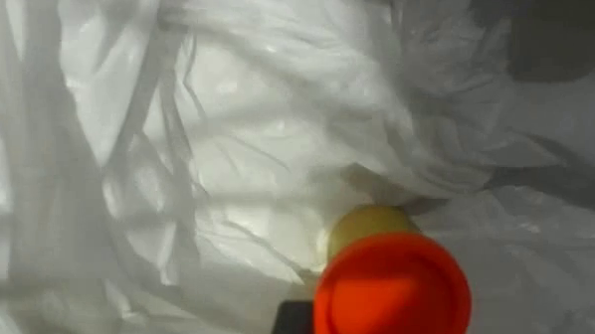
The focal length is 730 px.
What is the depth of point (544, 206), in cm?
27.1
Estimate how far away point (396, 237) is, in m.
0.223
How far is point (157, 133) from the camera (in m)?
0.240
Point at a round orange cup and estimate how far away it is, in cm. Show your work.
Pixel: (392, 295)
Edges: (320, 278), (468, 316)
Apparent span = √((468 − 320)² + (316 − 278)²) = 153 px
True span ≈ 4.9 cm
Depth = focal length × true span / apparent span = 730 × 4.9 / 153 = 23.4 cm
